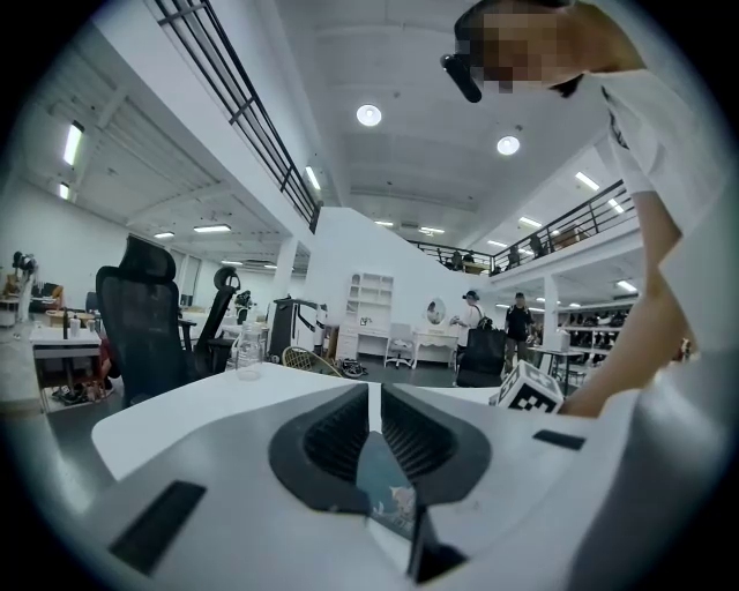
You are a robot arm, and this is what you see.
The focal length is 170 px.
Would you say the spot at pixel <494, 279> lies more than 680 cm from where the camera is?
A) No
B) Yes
A) No
